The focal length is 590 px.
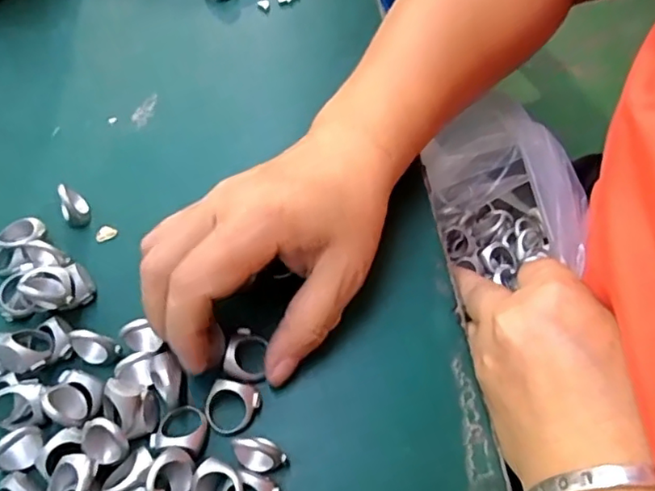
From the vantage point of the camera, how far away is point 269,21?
401 millimetres

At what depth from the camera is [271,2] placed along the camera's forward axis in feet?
1.32

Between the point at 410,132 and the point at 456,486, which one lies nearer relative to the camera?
the point at 456,486

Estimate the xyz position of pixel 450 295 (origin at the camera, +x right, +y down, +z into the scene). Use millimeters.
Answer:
(59, 24, 281)

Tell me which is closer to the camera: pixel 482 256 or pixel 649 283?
pixel 649 283

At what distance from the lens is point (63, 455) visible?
23.4 centimetres

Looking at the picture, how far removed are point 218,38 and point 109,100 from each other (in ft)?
0.29

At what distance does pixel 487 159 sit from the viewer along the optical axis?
0.39 m

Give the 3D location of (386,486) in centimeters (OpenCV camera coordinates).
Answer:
(2.4, 9.8, 23.7)

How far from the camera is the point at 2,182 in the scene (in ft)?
1.10

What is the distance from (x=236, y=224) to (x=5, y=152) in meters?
0.20

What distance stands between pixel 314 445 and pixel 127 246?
0.469ft

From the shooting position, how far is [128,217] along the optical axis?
1.040 feet

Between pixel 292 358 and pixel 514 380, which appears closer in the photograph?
pixel 514 380

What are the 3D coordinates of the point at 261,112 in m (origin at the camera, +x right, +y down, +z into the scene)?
(-0.041, -0.083, 0.366)

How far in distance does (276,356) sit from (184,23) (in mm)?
266

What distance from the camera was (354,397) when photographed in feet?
0.84

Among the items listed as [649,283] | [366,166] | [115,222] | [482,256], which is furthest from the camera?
[482,256]

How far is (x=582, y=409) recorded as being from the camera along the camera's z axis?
0.21m

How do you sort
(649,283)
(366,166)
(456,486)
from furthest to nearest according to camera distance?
(366,166) → (456,486) → (649,283)

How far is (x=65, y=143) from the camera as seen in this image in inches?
13.71

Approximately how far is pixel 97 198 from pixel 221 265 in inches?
5.15
